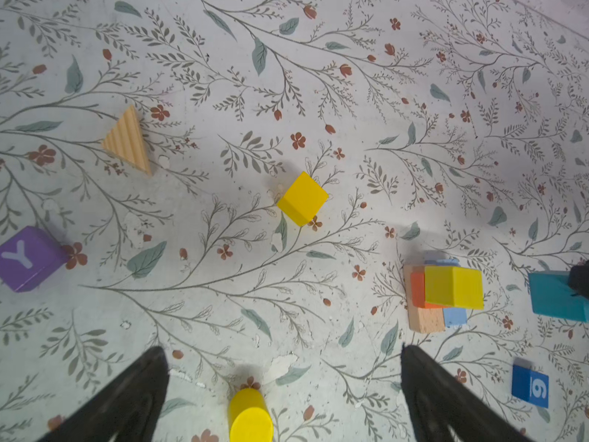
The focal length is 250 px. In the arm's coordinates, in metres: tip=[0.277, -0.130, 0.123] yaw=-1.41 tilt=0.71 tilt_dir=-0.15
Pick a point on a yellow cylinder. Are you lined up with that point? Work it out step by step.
Yellow cylinder: at (249, 418)
Spot straight below the gripper: (247, 314)
Offset right in the picture: about 0.000 m
Offset up in the picture: about -0.059 m
Picture right, in the arm's axes = (cos(yaw), sin(yaw)) = (cos(-1.41), sin(-1.41)) = (0.160, -0.987)
Picture up, in the arm's axes = (-sin(yaw), cos(yaw)) = (0.987, 0.160)
Move = offset right * picture right + offset up * picture up = 0.000 * (0.160, -0.987) + (-0.059) * (0.987, 0.160) = (-0.058, -0.009) m
Goal = tip + move = (0.277, -0.130) + (-0.058, -0.009) = (0.219, -0.139) m
Length of the move = sqrt((-0.058)^2 + (-0.009)^2) = 0.059 m
Lined up (within 0.02 m)? 0.059 >= 0.02, so no
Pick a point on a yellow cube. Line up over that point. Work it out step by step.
Yellow cube: at (453, 284)
Spot straight below the gripper: (247, 314)
Offset right in the picture: about 0.154 m
Offset up in the picture: about 0.022 m
Picture right, in the arm's axes = (cos(yaw), sin(yaw)) = (cos(-1.41), sin(-1.41)) = (0.160, -0.987)
Picture up, in the arm's axes = (-sin(yaw), cos(yaw)) = (0.987, 0.160)
Move = offset right * picture right + offset up * picture up = 0.154 * (0.160, -0.987) + 0.022 * (0.987, 0.160) = (0.046, -0.148) m
Goal = tip + move = (0.277, -0.130) + (0.046, -0.148) = (0.323, -0.278) m
Length of the move = sqrt(0.046^2 + (-0.148)^2) = 0.155 m
Lined up already (within 0.02 m)? 0.155 >= 0.02, so no
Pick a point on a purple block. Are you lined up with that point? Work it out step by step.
Purple block: at (31, 255)
Spot straight below the gripper: (247, 314)
Offset right in the picture: about -0.147 m
Offset up in the picture: about 0.044 m
Picture right, in the arm's axes = (cos(yaw), sin(yaw)) = (cos(-1.41), sin(-1.41)) = (0.160, -0.987)
Picture up, in the arm's axes = (-sin(yaw), cos(yaw)) = (0.987, 0.160)
Move = offset right * picture right + offset up * picture up = -0.147 * (0.160, -0.987) + 0.044 * (0.987, 0.160) = (0.020, 0.152) m
Goal = tip + move = (0.277, -0.130) + (0.020, 0.152) = (0.297, 0.022) m
Length of the move = sqrt(0.020^2 + 0.152^2) = 0.153 m
Lined up (within 0.02 m)? 0.153 >= 0.02, so no
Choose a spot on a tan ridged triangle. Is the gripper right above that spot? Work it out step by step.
Tan ridged triangle: at (122, 143)
Spot straight below the gripper: (247, 314)
Offset right in the picture: about -0.101 m
Offset up in the picture: about 0.125 m
Picture right, in the arm's axes = (cos(yaw), sin(yaw)) = (cos(-1.41), sin(-1.41)) = (0.160, -0.987)
Picture up, in the arm's axes = (-sin(yaw), cos(yaw)) = (0.987, 0.160)
Move = offset right * picture right + offset up * picture up = -0.101 * (0.160, -0.987) + 0.125 * (0.987, 0.160) = (0.107, 0.120) m
Goal = tip + move = (0.277, -0.130) + (0.107, 0.120) = (0.384, -0.010) m
Length of the move = sqrt(0.107^2 + 0.120^2) = 0.161 m
Lined up (within 0.02 m)? 0.161 >= 0.02, so no
